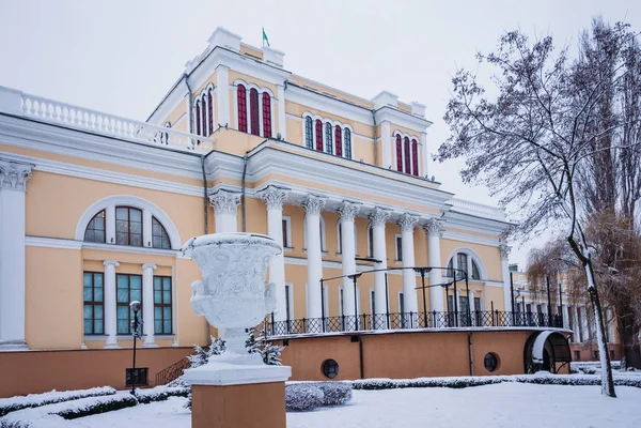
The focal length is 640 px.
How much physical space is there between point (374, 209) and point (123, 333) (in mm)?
12503

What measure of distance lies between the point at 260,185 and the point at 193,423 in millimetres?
18754

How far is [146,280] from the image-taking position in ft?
81.6

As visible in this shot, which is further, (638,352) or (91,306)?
(638,352)

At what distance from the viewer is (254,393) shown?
8578 millimetres

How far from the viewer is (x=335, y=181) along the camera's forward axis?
93.6ft

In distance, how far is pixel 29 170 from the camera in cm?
2222

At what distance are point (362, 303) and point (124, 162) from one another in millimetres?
13171

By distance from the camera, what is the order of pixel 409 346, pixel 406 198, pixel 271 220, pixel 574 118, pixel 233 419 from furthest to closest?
pixel 406 198
pixel 271 220
pixel 409 346
pixel 574 118
pixel 233 419

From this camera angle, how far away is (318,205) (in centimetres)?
2772

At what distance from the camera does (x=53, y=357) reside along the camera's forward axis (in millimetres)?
21672

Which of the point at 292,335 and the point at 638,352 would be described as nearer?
the point at 292,335

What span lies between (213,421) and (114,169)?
1795 centimetres

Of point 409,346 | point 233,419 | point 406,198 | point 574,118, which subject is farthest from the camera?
point 406,198

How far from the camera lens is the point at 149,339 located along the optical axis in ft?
80.3

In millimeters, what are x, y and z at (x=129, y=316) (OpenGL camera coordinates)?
(-7247, -3877, -24219)

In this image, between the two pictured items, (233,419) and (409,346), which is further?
(409,346)

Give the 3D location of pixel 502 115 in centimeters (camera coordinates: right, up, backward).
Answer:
(491, 266, -1717)

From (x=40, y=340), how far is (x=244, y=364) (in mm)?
15468

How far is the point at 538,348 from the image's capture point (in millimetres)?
22156

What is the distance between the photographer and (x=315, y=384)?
16094mm

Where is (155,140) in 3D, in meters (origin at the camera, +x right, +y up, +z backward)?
(-6.99, 3.10, -26.98)

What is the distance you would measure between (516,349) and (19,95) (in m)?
19.7
